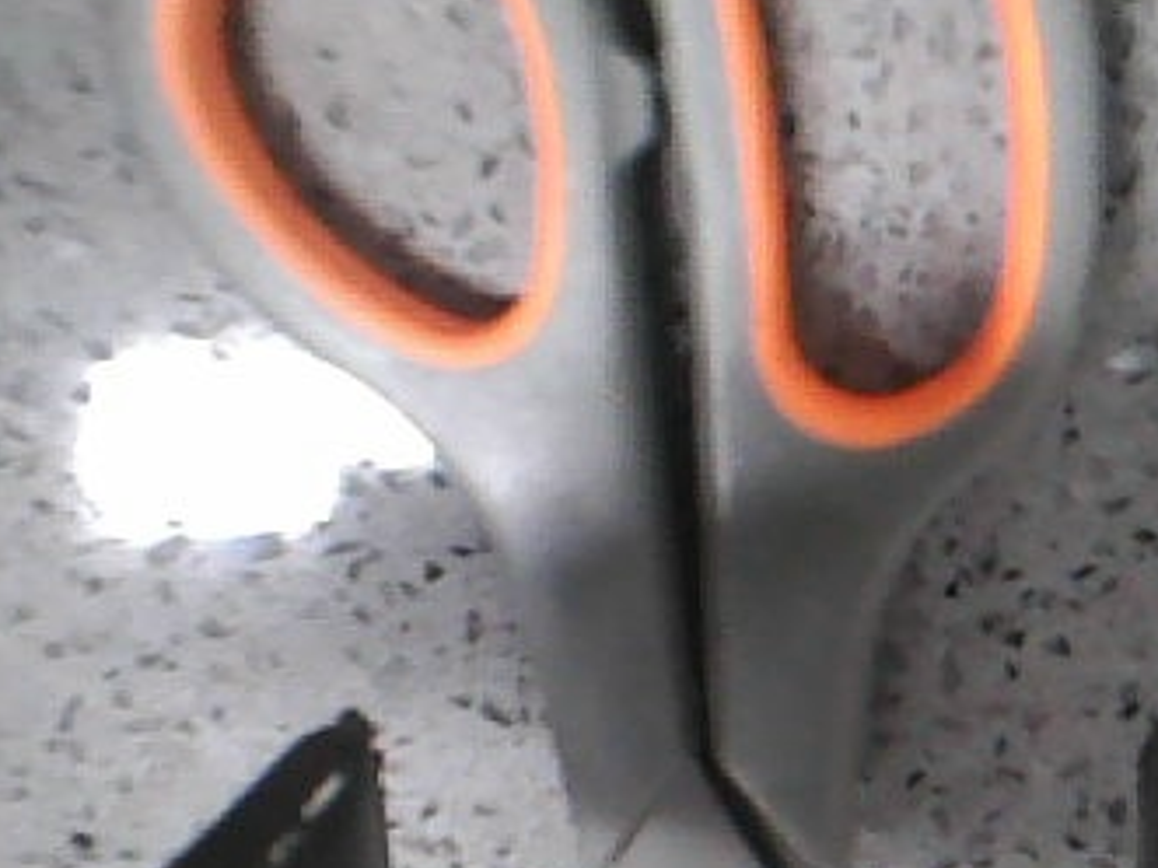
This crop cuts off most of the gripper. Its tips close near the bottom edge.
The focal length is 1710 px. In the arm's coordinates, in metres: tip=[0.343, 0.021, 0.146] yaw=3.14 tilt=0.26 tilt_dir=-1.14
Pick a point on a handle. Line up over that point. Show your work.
Handle: pixel (823, 474)
Where the gripper would land: (804, 715)
Gap right in the picture ≈ 0.002 m
Gap up in the picture ≈ 0.021 m
Picture right, in the arm's axes = (cos(yaw), sin(yaw)) = (cos(3.14), sin(3.14)) = (-1.000, 0.002)
Picture up, in the arm's axes = (-sin(yaw), cos(yaw)) = (-0.002, -1.000)
Move = gap right · picture right + gap up · picture up = 0.002 · (-1.000, 0.002) + 0.021 · (-0.002, -1.000) = (-0.002, -0.021) m
Goal = tip + move = (0.343, 0.021) + (-0.002, -0.021) = (0.341, 0.000) m
Distance to move = √((-0.002)² + (-0.021)²) = 0.021 m
Lined up before moving (within 0.02 m)? 0.021 ≥ 0.02, so no
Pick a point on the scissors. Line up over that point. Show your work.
Scissors: pixel (697, 631)
Where the gripper would land: (804, 715)
Gap right in the picture ≈ -0.009 m
Gap up in the picture ≈ 0.007 m
Picture right, in the arm's axes = (cos(yaw), sin(yaw)) = (cos(3.14), sin(3.14)) = (-1.000, 0.002)
Picture up, in the arm's axes = (-sin(yaw), cos(yaw)) = (-0.002, -1.000)
Move = gap right · picture right + gap up · picture up = -0.009 · (-1.000, 0.002) + 0.007 · (-0.002, -1.000) = (0.009, -0.007) m
Goal = tip + move = (0.343, 0.021) + (0.009, -0.007) = (0.352, 0.014) m
Distance to move = √(0.009² + (-0.007)²) = 0.011 m
Lined up before moving (within 0.02 m)? 0.011 < 0.02, so yes
